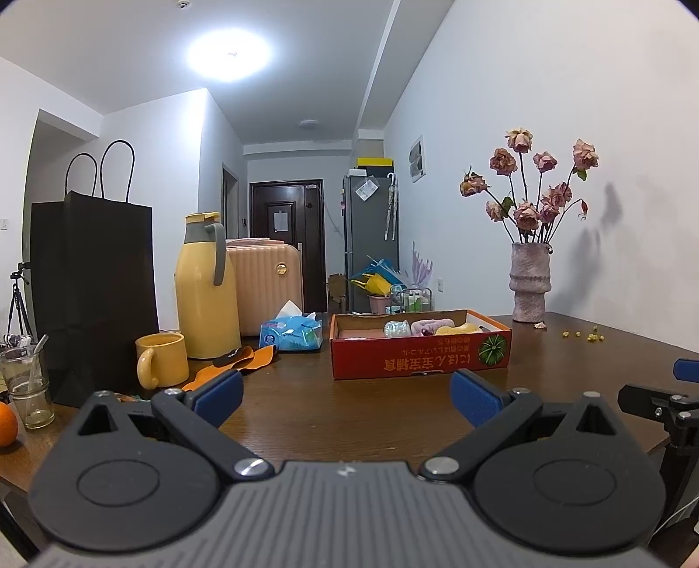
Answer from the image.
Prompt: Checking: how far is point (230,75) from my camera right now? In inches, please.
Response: around 97.4 inches

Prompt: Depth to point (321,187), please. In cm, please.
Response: around 497.4 centimeters

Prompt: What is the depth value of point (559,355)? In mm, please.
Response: around 570 millimeters

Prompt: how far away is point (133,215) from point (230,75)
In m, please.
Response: around 2.848 meters

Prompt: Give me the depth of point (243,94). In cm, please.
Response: around 292.3 centimeters

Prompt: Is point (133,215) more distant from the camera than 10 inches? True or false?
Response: true

